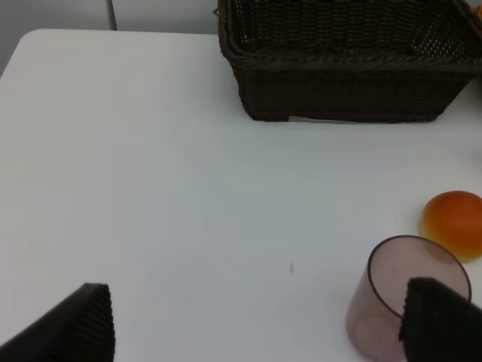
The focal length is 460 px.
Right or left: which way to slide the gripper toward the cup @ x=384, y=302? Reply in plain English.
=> In the photo, the cup @ x=384, y=302 is found to the right of the gripper.
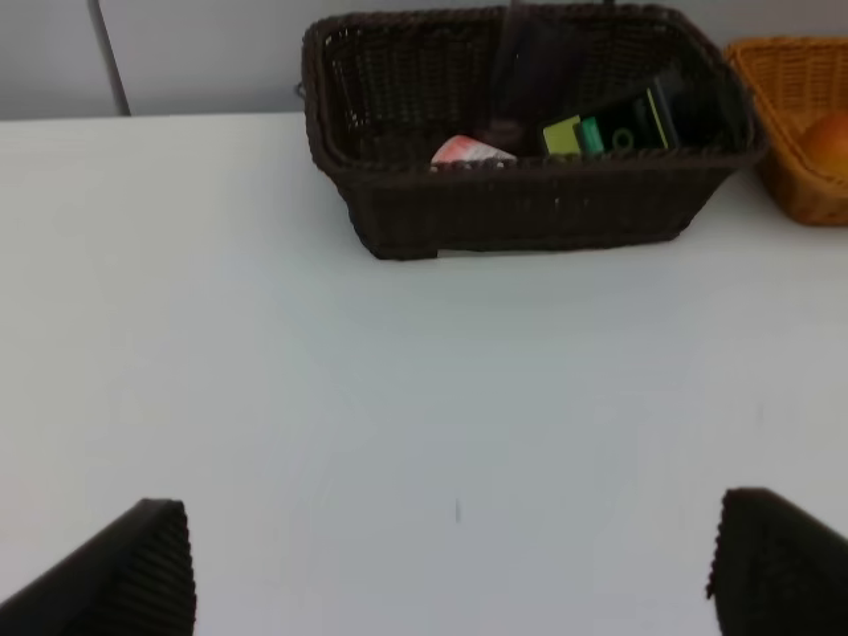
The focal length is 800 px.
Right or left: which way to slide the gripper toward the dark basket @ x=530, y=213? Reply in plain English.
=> In the photo, the dark basket @ x=530, y=213 is found to the right of the gripper.
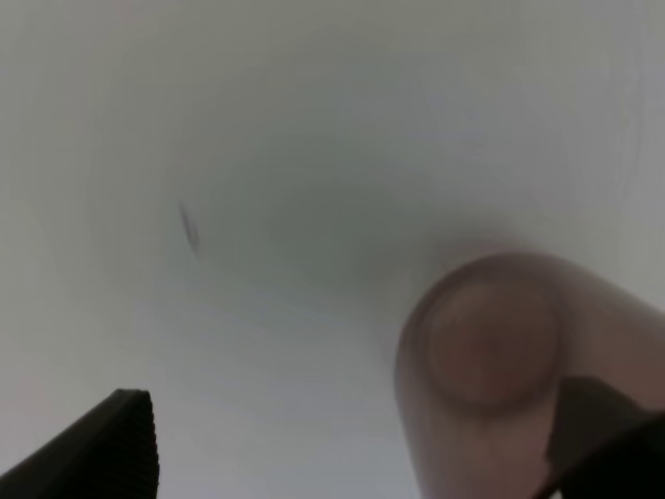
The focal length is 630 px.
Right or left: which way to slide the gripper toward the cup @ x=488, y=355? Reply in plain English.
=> In the photo, the cup @ x=488, y=355 is found to the right of the gripper.
